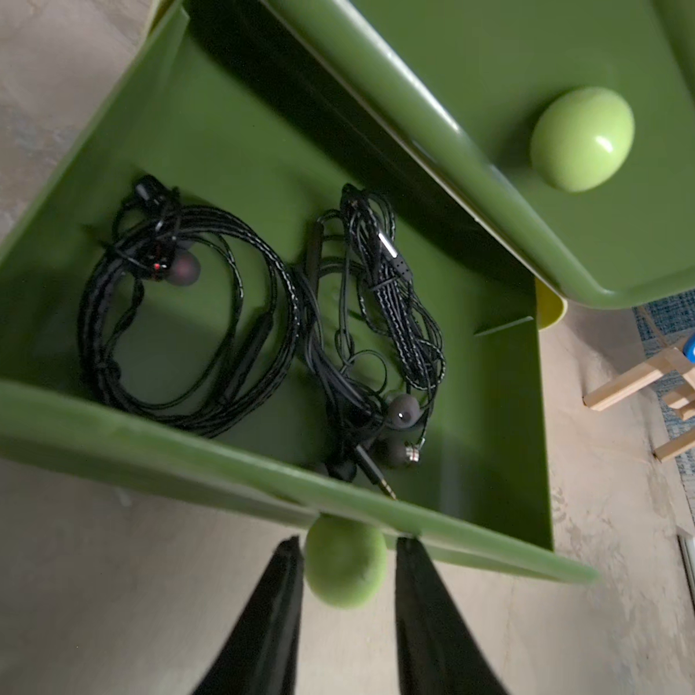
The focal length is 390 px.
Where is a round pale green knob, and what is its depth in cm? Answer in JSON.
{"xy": [581, 143], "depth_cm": 9.2}
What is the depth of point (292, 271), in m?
0.149
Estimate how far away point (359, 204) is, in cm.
15.7
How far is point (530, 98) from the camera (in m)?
0.097
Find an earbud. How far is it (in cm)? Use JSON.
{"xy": [403, 411], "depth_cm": 15.7}
